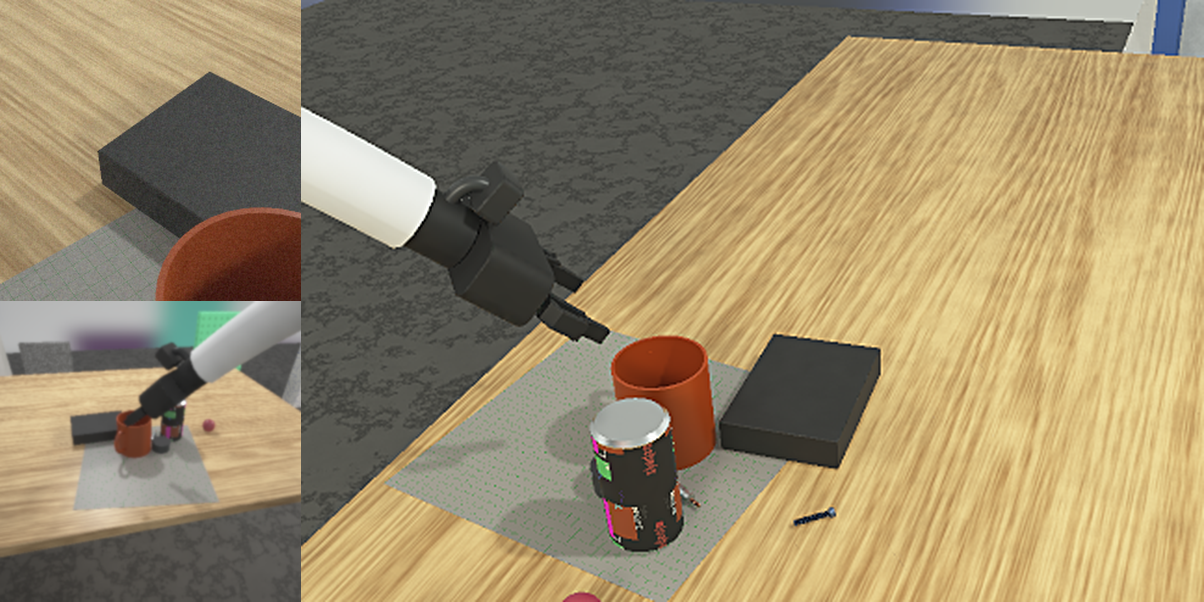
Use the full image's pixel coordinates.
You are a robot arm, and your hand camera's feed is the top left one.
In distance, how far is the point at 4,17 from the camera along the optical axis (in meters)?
0.53

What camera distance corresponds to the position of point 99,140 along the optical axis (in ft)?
1.31

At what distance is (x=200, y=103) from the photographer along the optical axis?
0.38 meters

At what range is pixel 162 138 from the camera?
1.148 ft

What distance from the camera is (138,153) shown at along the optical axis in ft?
1.11

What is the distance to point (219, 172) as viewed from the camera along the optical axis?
32.6 centimetres

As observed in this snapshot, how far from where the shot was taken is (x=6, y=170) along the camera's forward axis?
379 millimetres

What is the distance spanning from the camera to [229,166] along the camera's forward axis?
32.9 centimetres

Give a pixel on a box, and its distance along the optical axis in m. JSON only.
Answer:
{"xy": [244, 164], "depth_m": 0.331}
